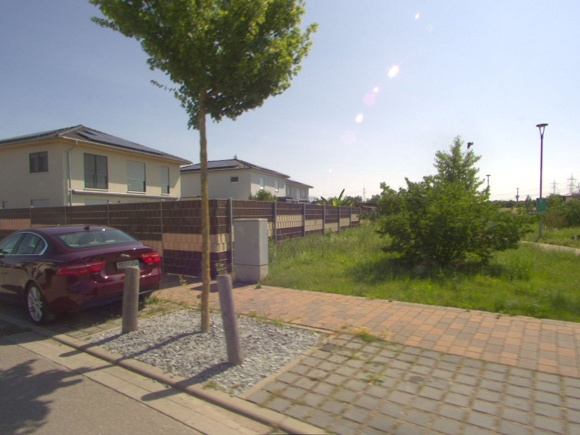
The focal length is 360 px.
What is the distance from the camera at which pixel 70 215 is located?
1206 centimetres

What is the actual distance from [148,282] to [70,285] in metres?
1.12

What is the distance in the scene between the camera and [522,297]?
5.73 metres

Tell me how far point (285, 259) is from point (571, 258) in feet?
25.7

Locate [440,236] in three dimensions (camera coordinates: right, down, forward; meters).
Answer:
(3.30, 0.39, 7.74)

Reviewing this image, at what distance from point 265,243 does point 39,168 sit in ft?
67.5

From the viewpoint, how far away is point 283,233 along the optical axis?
1172cm

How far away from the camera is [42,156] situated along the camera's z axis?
2172cm

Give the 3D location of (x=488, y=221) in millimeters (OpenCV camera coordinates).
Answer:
(4190, 79, 7425)

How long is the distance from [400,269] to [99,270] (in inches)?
242

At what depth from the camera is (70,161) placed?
834 inches

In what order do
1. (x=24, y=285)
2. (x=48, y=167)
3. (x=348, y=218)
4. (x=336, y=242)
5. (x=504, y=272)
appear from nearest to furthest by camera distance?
(x=24, y=285)
(x=504, y=272)
(x=336, y=242)
(x=348, y=218)
(x=48, y=167)

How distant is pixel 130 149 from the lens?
24525 mm

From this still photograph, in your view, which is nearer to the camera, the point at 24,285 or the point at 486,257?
the point at 24,285

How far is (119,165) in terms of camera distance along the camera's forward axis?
24473 millimetres

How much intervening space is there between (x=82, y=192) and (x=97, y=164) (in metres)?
2.12

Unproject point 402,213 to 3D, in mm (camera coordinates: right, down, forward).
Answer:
(2507, -77, 7857)

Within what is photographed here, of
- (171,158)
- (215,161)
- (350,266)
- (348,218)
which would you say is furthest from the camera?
(215,161)

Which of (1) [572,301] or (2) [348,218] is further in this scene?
(2) [348,218]

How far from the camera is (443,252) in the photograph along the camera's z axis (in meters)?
8.24

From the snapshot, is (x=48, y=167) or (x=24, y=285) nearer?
(x=24, y=285)

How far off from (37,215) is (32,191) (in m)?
11.0

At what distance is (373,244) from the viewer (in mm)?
13075
